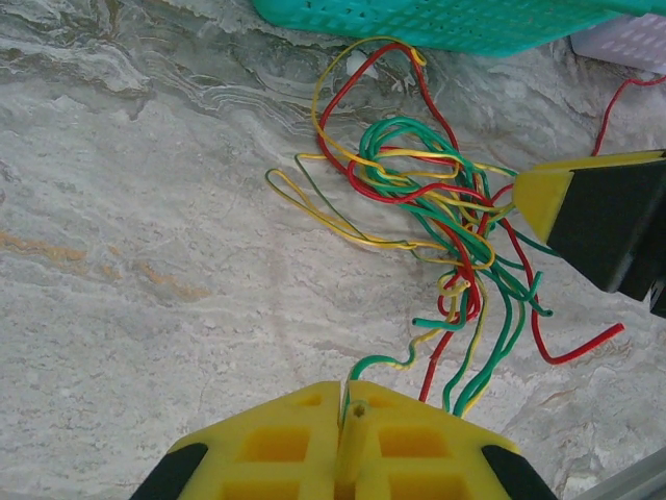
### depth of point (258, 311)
roughly 19.9 centimetres

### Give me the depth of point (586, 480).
roughly 27.2 centimetres

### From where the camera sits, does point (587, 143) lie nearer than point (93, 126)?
no

